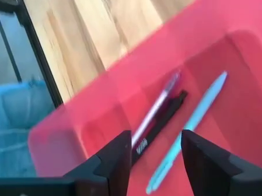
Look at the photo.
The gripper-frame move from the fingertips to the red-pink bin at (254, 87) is 80 mm right, 16 mm up and 51 mm forward.
